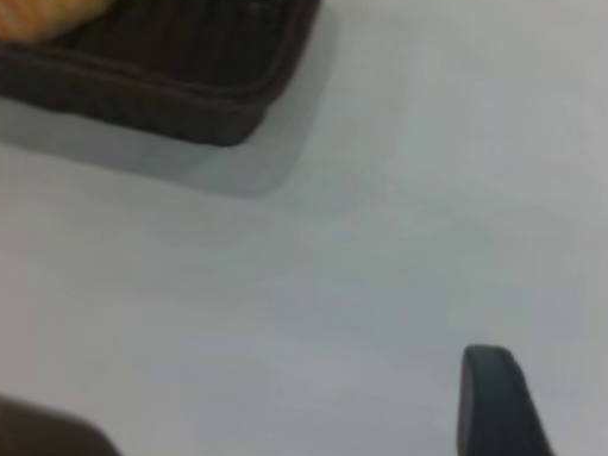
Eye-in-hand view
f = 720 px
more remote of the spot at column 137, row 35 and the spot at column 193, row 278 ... the spot at column 137, row 35
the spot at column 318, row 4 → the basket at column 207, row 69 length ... 4.6 inches
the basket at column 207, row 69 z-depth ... 21.4 inches
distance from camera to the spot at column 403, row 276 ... 18.6 inches
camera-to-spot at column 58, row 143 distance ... 20.4 inches
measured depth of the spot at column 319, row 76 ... 21.8 inches
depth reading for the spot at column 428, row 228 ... 19.3 inches
